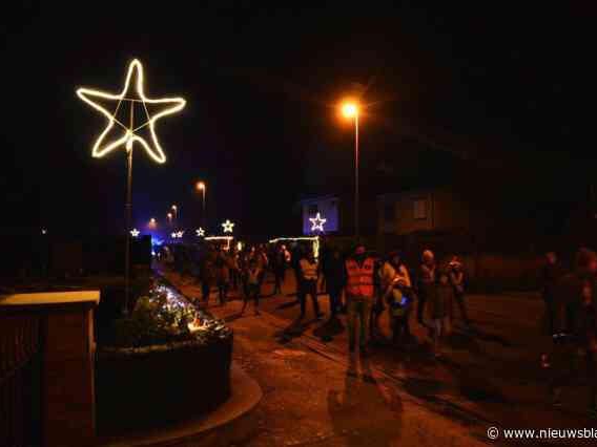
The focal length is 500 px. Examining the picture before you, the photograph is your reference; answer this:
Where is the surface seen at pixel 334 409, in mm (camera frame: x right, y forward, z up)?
(426, 5835, -2189)

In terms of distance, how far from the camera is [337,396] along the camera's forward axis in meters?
6.36

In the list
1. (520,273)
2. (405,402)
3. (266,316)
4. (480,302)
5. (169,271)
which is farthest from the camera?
(169,271)

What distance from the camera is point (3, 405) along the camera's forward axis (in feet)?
12.2

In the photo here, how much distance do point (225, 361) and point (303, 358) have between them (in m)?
3.10

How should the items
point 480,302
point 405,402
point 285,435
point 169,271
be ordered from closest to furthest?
point 285,435, point 405,402, point 480,302, point 169,271

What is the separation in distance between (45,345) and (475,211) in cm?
3256

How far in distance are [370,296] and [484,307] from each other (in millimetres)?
7493

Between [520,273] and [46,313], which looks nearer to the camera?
[46,313]

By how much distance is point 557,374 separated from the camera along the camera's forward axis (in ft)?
20.5

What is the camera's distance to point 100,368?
467 cm

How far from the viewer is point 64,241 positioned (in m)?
19.8

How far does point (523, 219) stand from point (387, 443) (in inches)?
1303

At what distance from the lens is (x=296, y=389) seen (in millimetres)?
6668

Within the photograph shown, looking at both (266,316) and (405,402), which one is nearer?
(405,402)

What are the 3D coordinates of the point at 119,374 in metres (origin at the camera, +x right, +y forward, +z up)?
(-1.71, 4.75, -1.44)

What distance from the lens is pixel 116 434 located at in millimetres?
4668

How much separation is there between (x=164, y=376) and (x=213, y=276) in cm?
1040

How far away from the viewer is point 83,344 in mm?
4352

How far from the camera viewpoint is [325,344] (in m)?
9.64

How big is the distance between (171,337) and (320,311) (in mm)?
8915

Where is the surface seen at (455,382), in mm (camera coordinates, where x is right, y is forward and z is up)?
(2217, 7011, -2246)

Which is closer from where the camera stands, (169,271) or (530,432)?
(530,432)
